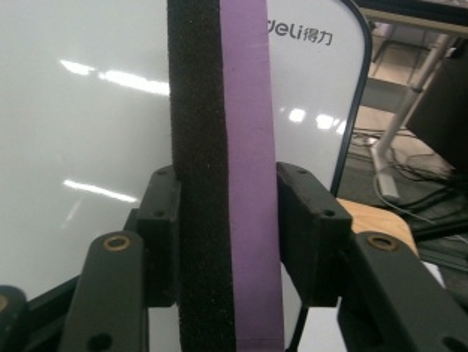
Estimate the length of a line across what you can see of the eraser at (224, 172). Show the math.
Real size ≈ 2.8 cm
Edge pixels: (177, 174), (276, 170)
Size in the image = √((276 - 177)² + (174 - 170)²) = 99 px
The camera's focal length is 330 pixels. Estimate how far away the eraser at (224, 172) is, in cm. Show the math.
Depth = focal length · real size / size in the image = 330 · 2.8 / 99 = 9.3 cm
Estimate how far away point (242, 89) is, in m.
0.090
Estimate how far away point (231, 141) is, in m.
0.091
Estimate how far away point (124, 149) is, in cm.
14.5
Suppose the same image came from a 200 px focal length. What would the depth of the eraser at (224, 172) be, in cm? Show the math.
Depth = focal length · real size / size in the image = 200 · 2.8 / 99 = 5.7 cm
